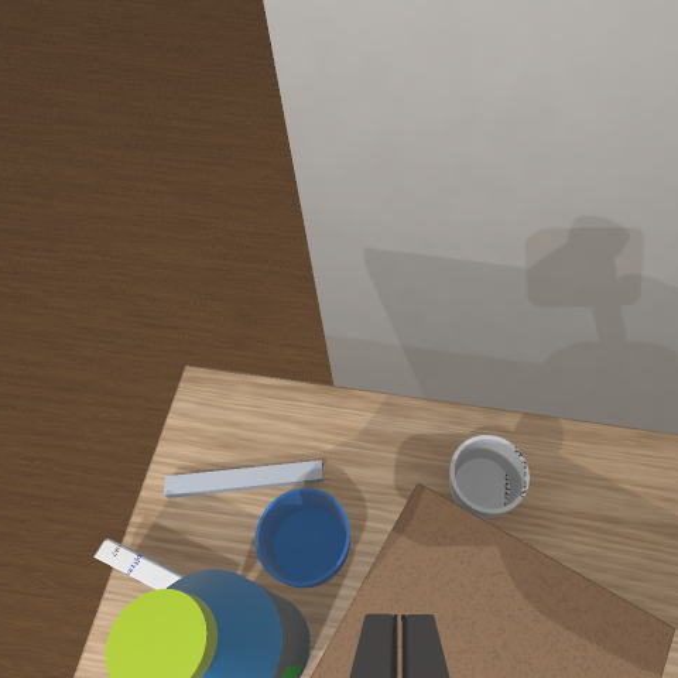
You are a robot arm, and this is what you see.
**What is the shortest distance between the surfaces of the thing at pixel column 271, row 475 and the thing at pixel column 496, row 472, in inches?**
around 3.2 inches

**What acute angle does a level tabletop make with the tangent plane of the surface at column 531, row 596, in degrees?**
around 0 deg

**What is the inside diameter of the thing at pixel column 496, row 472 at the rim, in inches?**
around 1.7 inches

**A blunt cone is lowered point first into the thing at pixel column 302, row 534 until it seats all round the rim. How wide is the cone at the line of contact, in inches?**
around 1.9 inches

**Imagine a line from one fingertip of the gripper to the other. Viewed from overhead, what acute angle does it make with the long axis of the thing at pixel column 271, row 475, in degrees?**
around 6 deg

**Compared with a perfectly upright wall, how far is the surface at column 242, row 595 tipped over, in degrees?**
around 22 deg

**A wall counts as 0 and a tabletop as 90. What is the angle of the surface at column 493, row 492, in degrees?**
around 90 deg

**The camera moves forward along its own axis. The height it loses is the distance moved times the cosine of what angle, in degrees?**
around 29 deg

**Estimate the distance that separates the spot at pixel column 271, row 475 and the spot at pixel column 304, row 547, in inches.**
around 1.9 inches

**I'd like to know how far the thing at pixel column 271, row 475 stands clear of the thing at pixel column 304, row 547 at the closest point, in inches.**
around 0.6 inches

